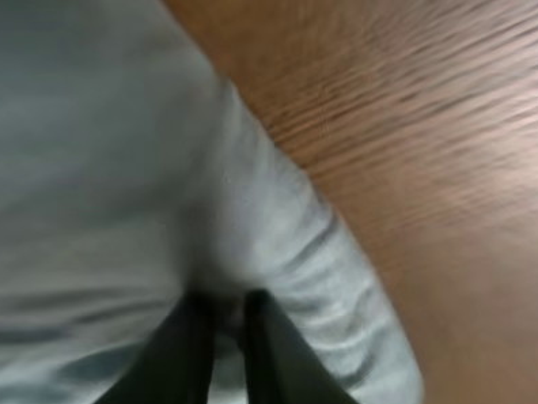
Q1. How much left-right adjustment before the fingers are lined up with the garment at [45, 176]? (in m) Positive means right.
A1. -0.036

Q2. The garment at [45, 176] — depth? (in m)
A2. 0.087

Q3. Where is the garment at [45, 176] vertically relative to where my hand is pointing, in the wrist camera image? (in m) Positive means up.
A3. 0.041

